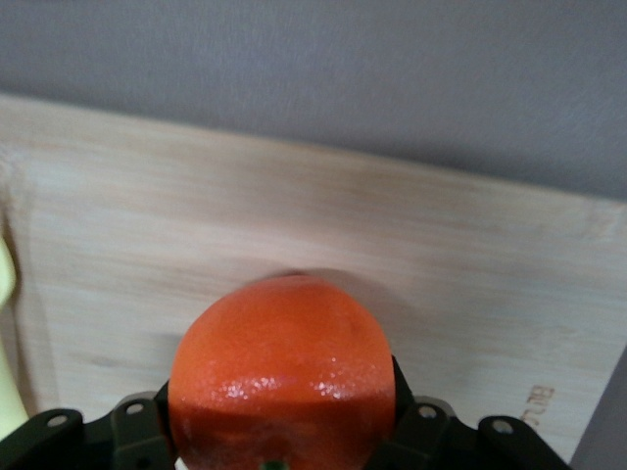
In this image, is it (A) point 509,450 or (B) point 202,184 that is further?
(B) point 202,184

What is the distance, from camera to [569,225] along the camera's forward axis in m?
0.148

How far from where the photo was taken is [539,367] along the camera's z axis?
16.6 cm

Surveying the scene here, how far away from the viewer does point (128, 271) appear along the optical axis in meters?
0.156

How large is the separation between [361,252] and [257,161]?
5.4 centimetres

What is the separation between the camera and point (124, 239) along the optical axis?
0.500 ft

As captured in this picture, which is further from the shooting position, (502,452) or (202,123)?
(202,123)

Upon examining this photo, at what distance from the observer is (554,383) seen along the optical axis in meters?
0.169

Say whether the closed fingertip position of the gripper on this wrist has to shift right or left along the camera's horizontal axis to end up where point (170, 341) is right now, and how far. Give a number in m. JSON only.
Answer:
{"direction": "left", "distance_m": 0.053}

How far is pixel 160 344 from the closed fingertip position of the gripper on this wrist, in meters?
0.061

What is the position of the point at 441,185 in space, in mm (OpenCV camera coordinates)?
(47, -20, 144)

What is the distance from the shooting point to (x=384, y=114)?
149mm

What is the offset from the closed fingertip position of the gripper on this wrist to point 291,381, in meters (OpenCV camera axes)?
(0.003, -0.022, -0.056)

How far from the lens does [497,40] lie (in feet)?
0.463

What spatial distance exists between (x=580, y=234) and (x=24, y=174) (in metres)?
0.218

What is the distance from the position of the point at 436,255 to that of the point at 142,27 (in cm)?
14.3

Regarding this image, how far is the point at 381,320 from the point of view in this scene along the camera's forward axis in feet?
0.527

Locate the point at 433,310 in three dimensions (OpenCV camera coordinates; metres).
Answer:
(0.049, 0.030, 0.159)

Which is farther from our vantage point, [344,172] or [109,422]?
[344,172]

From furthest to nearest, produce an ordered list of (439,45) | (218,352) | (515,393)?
(515,393)
(439,45)
(218,352)

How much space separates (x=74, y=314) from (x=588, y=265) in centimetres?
21.6

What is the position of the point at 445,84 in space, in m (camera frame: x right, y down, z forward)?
(0.050, -0.060, 0.145)

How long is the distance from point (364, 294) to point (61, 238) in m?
0.126

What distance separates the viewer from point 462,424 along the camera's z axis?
4.47 inches

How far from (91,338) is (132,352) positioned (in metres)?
0.019

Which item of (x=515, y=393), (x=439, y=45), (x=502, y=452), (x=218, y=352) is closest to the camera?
(x=502, y=452)
